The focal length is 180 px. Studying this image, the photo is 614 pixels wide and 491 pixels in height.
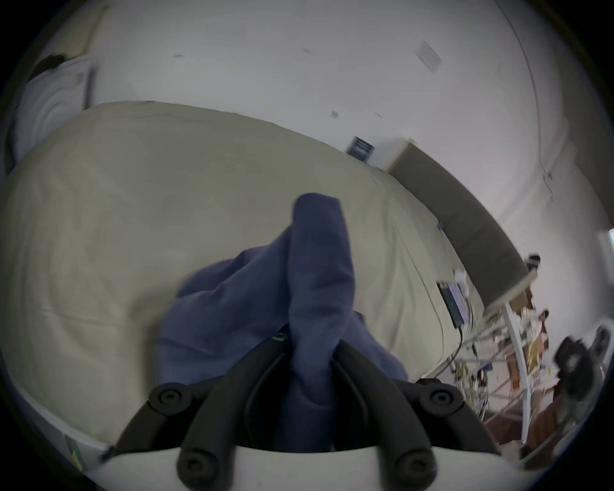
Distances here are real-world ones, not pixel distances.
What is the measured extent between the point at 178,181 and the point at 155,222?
0.327 feet

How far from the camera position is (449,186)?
0.71m

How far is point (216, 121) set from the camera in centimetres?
50.1

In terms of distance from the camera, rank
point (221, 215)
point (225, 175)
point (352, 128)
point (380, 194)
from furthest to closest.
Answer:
point (352, 128) > point (380, 194) > point (225, 175) > point (221, 215)

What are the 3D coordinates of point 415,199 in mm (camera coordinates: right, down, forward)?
(630, -275, 920)

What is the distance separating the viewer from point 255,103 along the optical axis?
77.2 centimetres

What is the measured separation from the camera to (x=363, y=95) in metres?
0.87

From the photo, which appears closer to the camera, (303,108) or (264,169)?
(264,169)

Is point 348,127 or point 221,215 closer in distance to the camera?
point 221,215

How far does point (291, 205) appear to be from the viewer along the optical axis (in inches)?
13.29

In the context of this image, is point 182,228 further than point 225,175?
No

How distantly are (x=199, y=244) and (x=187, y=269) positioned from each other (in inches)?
1.51

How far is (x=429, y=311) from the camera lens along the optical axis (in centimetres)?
34.6

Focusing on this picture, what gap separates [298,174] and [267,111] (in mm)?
723

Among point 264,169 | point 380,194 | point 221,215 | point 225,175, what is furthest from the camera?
point 380,194

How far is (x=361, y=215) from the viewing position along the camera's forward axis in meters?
0.46

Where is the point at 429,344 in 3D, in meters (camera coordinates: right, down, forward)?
(0.251, 0.200, 0.282)

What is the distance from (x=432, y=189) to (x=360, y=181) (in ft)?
1.54

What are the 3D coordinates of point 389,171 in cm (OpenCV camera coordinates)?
(52.9, -48.6, 103.5)

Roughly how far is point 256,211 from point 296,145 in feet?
1.60

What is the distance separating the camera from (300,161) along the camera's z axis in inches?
20.85

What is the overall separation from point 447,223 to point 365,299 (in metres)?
0.77

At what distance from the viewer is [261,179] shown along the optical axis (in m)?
0.35
